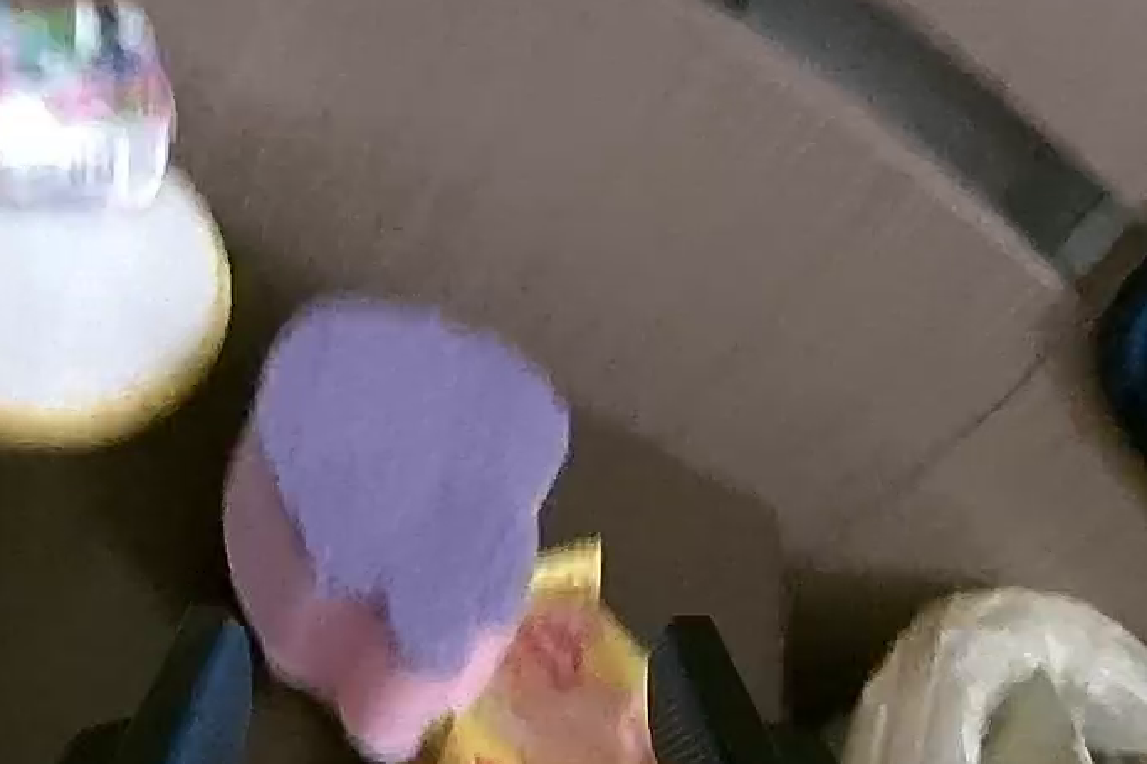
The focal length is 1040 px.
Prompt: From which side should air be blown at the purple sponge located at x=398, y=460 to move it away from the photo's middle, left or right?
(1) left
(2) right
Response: 2

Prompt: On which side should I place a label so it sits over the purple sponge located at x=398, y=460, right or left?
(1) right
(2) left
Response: 2

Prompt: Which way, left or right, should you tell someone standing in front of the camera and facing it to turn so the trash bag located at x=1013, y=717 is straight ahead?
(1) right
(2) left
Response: 2

